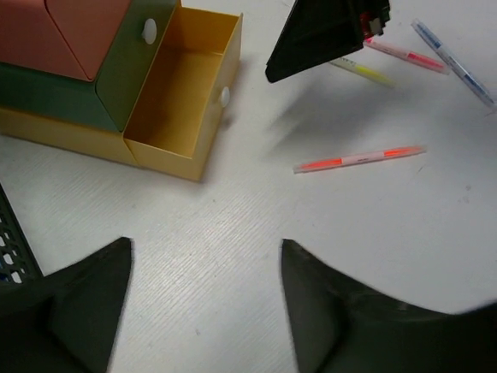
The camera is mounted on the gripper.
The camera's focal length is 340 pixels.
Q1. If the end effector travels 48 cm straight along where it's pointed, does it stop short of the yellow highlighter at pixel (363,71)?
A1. no

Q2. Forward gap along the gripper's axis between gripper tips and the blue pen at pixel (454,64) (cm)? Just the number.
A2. 31.9

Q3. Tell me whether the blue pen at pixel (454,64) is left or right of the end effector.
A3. right

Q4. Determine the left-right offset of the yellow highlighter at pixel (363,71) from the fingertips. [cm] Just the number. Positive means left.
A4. -18.5

